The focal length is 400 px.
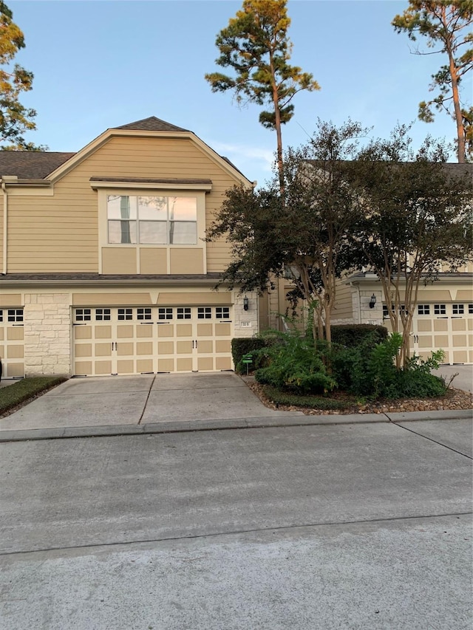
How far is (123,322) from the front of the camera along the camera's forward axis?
11.8 meters

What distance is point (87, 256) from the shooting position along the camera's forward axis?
1195 centimetres

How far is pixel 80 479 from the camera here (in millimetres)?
4348

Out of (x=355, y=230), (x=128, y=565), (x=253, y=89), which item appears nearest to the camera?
(x=128, y=565)

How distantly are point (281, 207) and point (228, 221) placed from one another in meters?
1.46

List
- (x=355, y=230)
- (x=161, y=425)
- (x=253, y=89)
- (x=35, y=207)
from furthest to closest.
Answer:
1. (x=253, y=89)
2. (x=35, y=207)
3. (x=355, y=230)
4. (x=161, y=425)

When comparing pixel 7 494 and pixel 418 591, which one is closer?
pixel 418 591

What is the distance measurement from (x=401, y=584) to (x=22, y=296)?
11.5 m

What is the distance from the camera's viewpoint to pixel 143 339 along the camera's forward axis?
1184cm

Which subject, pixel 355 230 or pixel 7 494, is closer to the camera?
pixel 7 494

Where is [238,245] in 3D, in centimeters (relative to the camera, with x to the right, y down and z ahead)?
(4, -167, 966)

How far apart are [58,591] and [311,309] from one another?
6371mm

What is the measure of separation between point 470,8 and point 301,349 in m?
20.7

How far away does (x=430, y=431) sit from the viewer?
5969 millimetres

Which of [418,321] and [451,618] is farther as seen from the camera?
[418,321]

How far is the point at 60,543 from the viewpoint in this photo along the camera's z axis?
3092 mm

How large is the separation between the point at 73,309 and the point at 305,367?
7281 mm

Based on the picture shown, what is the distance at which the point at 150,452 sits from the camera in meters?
5.20

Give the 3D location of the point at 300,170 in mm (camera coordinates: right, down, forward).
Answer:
(1267, -2855, 7969)

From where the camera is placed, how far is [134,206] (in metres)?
12.1

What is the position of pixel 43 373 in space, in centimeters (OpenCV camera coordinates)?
(-541, 164, 1127)

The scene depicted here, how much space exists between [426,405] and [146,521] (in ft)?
18.6

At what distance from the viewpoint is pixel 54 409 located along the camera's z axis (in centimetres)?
745
